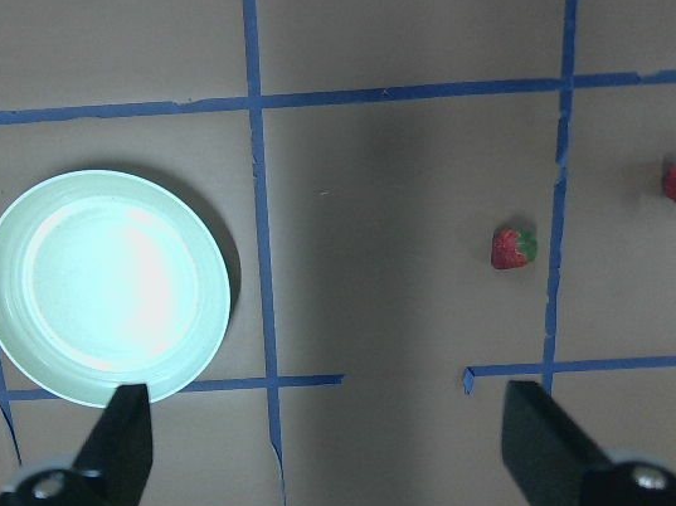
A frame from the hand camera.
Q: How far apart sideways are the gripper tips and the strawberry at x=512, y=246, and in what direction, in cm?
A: Around 15.8 centimetres to the right.
